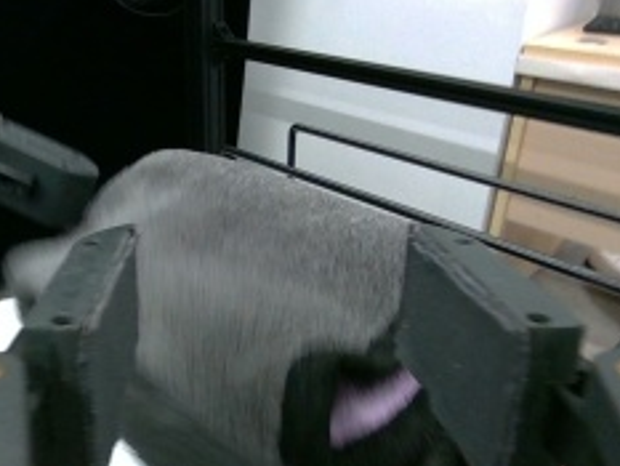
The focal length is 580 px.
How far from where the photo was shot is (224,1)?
4.836 feet

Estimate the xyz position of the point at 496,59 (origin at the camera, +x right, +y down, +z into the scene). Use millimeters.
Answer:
(406, -385, 1358)

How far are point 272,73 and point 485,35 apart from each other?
65.5cm

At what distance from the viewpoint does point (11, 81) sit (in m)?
1.292

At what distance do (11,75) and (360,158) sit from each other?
0.942 m

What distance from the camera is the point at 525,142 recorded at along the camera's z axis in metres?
1.431

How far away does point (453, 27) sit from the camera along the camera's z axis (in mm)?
1385

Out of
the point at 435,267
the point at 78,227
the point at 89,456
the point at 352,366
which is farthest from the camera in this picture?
the point at 78,227

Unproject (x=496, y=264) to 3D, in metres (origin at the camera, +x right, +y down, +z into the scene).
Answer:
(0.029, 0.005, 0.097)

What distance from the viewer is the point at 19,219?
1519 millimetres

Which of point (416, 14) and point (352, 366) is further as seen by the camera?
point (416, 14)

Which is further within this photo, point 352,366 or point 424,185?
point 424,185

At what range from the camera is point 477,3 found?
4.390 ft

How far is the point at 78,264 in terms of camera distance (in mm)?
89

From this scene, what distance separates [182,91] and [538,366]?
5.562ft

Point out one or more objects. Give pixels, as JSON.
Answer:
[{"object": "black wire rack", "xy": [509, 195]}, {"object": "grey fuzzy cloth", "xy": [256, 296]}]

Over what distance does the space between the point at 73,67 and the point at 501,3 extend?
1.013 metres

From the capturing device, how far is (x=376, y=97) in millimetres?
1580
